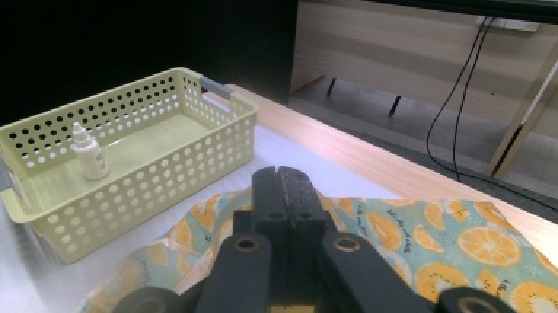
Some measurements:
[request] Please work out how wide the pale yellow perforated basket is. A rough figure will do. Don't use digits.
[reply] eleven inches
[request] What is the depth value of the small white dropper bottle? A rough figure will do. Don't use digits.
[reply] sixteen inches
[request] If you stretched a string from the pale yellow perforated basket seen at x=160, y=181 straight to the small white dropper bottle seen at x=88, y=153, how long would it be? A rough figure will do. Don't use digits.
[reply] five inches
